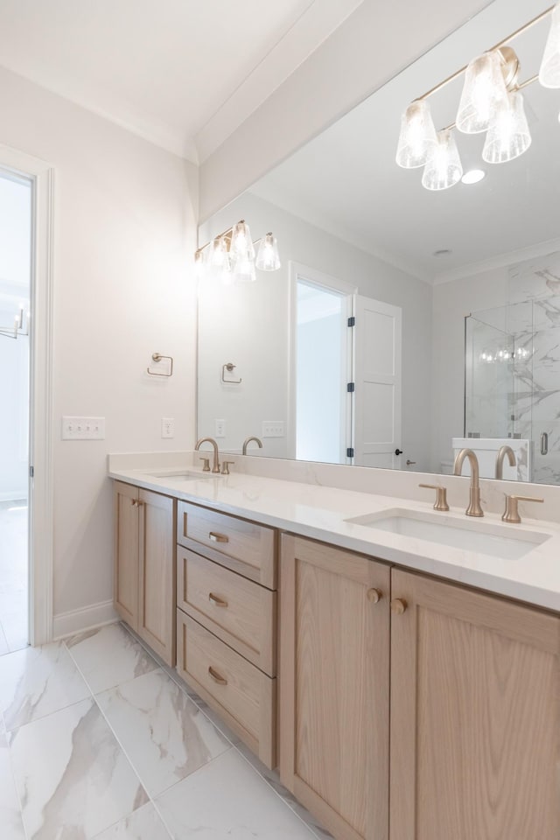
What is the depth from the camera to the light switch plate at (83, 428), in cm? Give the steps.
Edges: (61, 428), (105, 428)
True size across the line of sight ≈ 22.3 cm
Apparent size = 105 - 61 = 44 px
Focal length ≈ 400 px
Distance = focal length × true size / apparent size = 400 × 22.3 / 44 = 202.7 cm
